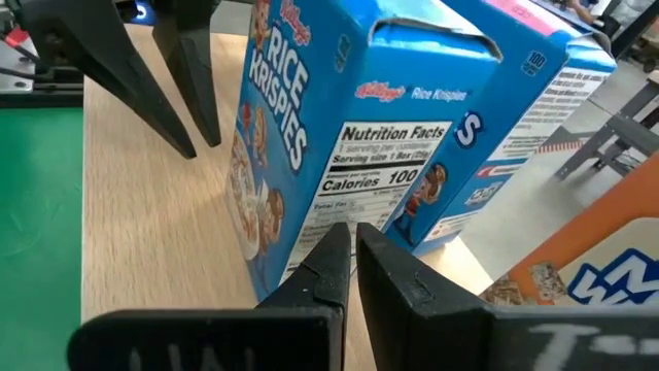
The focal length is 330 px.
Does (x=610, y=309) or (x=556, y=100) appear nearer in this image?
(x=610, y=309)

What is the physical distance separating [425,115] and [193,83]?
12.6 cm

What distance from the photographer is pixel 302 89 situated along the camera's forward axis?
9.2 cm

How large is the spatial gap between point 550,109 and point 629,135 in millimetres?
2589

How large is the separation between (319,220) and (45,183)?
0.336 meters

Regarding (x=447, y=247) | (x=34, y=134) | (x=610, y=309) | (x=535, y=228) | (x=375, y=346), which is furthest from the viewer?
(x=535, y=228)

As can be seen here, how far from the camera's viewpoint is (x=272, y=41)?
4.17 inches

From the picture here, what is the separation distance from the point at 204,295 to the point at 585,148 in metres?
2.801

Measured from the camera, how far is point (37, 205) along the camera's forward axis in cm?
29.5

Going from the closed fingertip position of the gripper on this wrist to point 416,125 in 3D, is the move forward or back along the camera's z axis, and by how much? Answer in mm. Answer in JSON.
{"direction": "back", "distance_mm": 21}

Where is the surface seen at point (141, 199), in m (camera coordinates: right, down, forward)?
(-0.092, 0.008, 0.164)

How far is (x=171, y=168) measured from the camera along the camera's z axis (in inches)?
7.20

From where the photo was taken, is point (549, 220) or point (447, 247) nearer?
point (447, 247)

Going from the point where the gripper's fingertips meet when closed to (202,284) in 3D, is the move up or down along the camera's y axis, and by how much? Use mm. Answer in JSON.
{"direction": "down", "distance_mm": 25}

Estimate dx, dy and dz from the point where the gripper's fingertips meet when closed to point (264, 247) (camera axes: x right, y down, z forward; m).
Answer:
(-0.035, 0.007, 0.021)

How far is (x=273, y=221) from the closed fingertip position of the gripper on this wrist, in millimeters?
32

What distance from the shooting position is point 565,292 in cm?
11.1

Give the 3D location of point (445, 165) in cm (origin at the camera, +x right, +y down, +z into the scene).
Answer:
(4.9, -0.7, 14.0)

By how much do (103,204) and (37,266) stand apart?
0.565 ft

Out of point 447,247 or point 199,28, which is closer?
point 199,28

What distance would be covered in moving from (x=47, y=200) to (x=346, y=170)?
335 mm

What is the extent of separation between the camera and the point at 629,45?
3319mm

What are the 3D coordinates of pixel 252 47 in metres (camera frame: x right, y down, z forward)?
(-0.027, -0.050, 0.122)

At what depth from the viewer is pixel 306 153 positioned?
0.093 metres

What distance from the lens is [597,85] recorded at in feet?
0.396

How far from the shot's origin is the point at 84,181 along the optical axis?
0.530 feet

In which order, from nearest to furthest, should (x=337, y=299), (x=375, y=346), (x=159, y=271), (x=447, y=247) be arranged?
(x=337, y=299) < (x=375, y=346) < (x=159, y=271) < (x=447, y=247)
